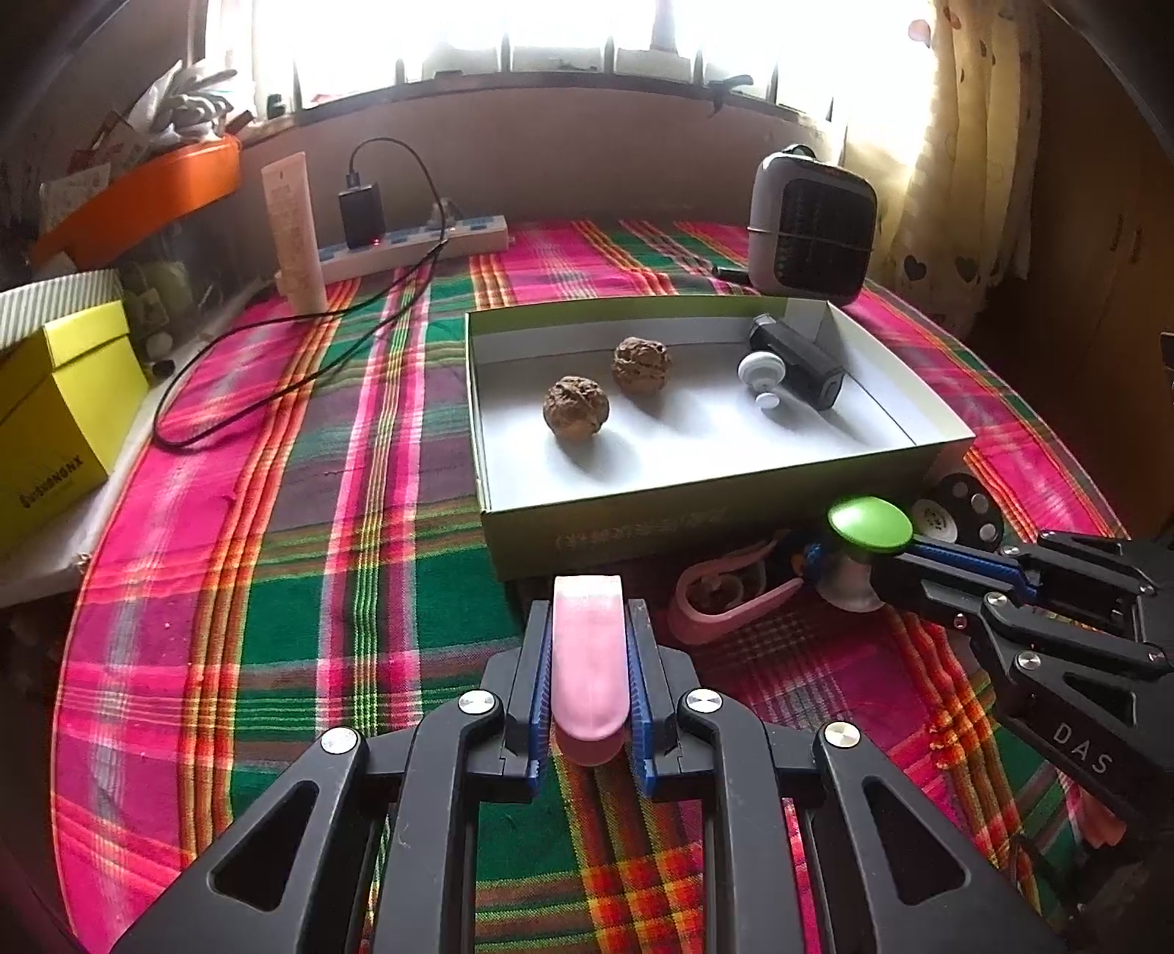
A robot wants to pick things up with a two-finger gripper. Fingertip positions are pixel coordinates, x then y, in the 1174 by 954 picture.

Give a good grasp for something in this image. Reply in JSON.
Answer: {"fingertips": [[591, 377], [688, 390]]}

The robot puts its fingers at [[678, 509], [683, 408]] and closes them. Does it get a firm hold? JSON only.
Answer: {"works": false, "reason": "misses"}

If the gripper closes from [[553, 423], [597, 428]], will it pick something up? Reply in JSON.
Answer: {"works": false, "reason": "too_narrow"}

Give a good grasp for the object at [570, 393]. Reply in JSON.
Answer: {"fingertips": [[521, 425], [630, 426]]}

